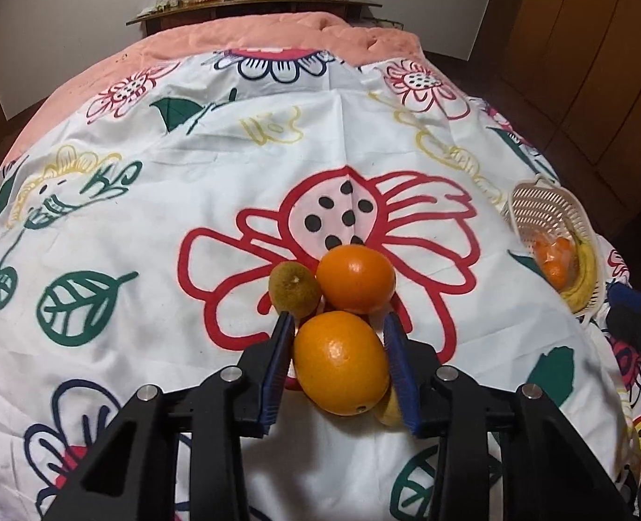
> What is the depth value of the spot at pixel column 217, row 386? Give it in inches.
3.0 in
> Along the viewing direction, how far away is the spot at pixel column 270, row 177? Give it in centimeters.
20.6 cm
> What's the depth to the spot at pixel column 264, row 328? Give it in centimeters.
14.3 cm
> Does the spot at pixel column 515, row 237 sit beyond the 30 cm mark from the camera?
nope
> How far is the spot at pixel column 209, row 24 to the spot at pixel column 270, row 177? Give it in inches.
39.2 in
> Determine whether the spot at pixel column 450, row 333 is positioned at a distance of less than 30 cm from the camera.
yep
